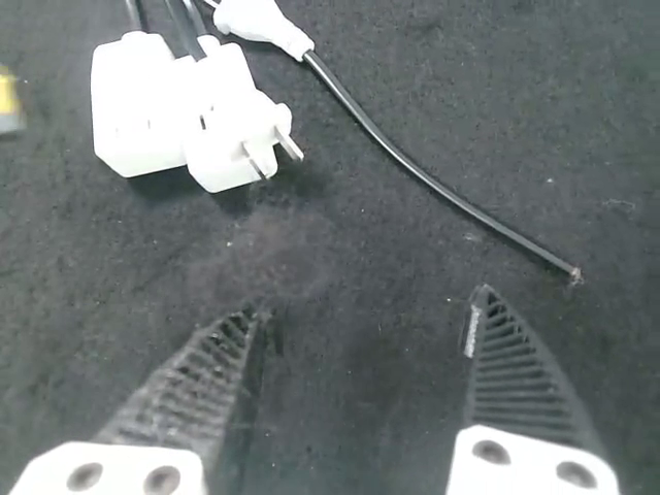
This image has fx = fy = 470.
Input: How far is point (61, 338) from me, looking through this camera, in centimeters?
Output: The camera is 17.7 cm from point (61, 338).
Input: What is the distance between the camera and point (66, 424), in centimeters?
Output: Point (66, 424) sits about 17.2 cm away.
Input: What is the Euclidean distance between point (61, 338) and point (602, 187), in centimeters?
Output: ~20.7 cm
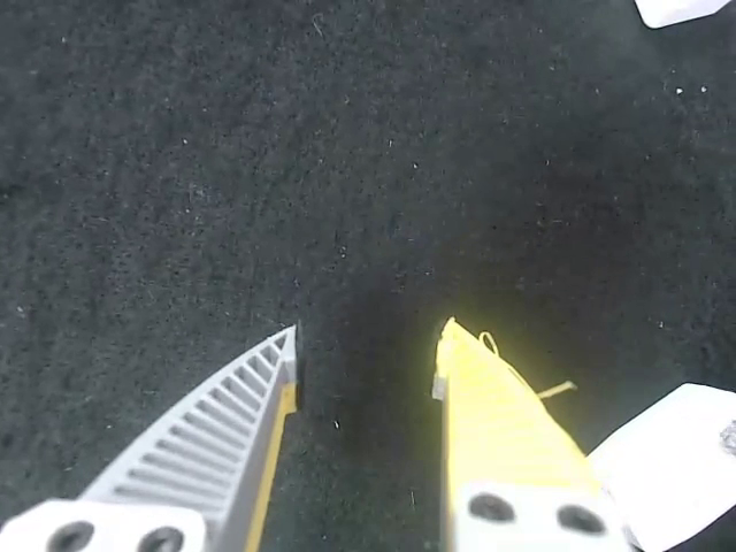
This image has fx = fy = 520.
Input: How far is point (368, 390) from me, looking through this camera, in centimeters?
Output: The camera is 15.5 cm from point (368, 390).
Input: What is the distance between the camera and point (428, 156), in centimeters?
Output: Point (428, 156) sits about 16.3 cm away.
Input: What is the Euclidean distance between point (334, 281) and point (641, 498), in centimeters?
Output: ~10.7 cm
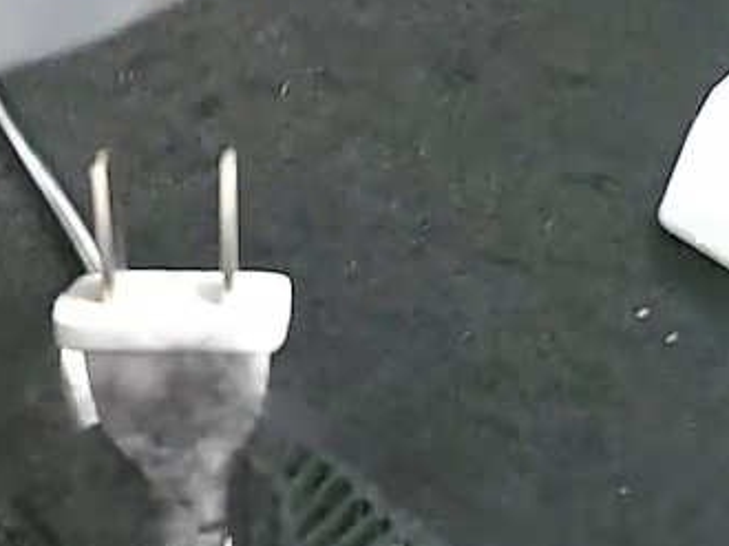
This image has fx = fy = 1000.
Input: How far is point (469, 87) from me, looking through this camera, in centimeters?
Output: The camera is 24.1 cm from point (469, 87).
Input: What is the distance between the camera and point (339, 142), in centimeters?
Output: Point (339, 142) sits about 22.6 cm away.
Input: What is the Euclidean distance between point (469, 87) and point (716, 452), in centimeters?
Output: ~9.9 cm
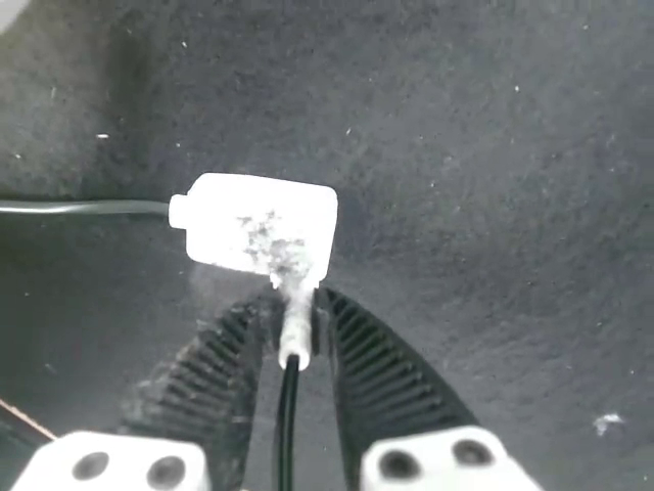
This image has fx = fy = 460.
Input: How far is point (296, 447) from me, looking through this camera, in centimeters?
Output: The camera is 22.3 cm from point (296, 447).
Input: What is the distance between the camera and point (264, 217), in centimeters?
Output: Point (264, 217) sits about 15.2 cm away.
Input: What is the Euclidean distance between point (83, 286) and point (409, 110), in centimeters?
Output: ~14.3 cm
